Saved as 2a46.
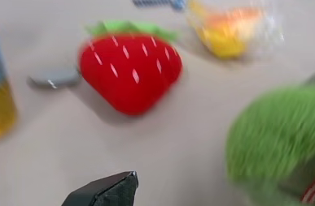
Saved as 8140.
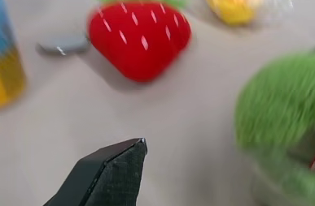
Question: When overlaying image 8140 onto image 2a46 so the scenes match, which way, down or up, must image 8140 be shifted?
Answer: Down.

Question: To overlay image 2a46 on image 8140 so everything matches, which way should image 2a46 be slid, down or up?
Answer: Up.

